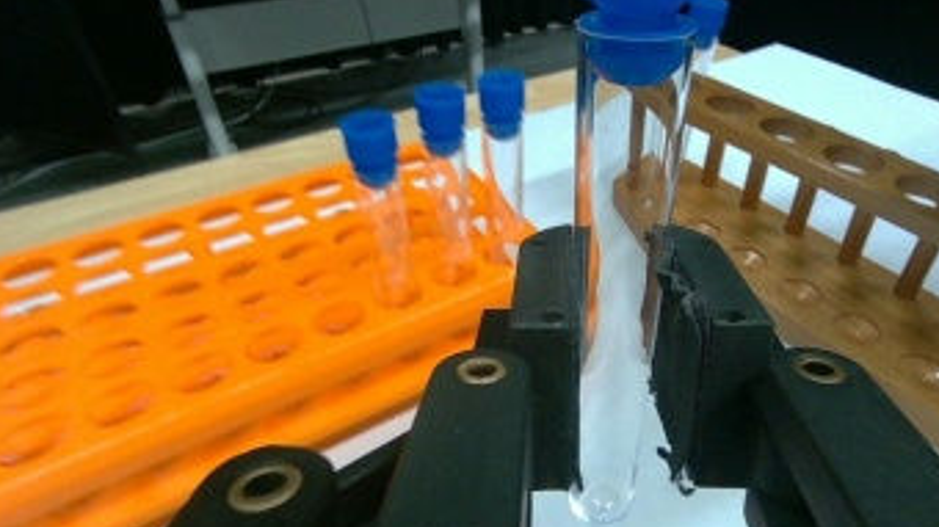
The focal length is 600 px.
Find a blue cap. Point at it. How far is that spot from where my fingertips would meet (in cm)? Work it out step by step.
Where the fingertips would meet: at (609, 297), depth ≈ 11.4 cm
Blue cap: at (368, 125), depth ≈ 17.9 cm
Ahead = object depth − fingertip depth = 17.9 − 11.4 = 6.5 cm
Right of the fingertips ≈ -6.6 cm
Down from the fingertips ≈ -4.7 cm
Total distance = √(ahead² + right² + down²) = √(6.5² + (-6.6)² + (-4.7)²) = 10.4 cm
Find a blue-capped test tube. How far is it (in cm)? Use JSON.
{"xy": [504, 84], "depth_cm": 19.8}
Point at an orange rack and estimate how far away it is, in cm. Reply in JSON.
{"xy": [189, 340], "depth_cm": 20.3}
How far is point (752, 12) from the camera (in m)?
1.325
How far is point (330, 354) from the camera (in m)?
0.199
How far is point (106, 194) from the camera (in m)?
0.394
